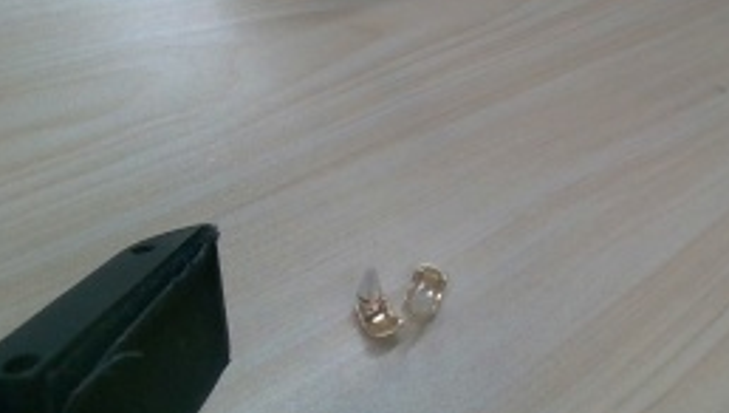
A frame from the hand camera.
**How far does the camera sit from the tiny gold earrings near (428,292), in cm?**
16.9

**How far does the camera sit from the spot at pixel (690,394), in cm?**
15.8

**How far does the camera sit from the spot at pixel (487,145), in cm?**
20.8

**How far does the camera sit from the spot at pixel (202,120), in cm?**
19.9

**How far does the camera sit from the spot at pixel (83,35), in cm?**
21.5

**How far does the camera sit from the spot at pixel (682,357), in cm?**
16.5

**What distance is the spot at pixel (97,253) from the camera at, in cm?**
16.8

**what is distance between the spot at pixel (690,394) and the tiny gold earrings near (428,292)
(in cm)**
7.8

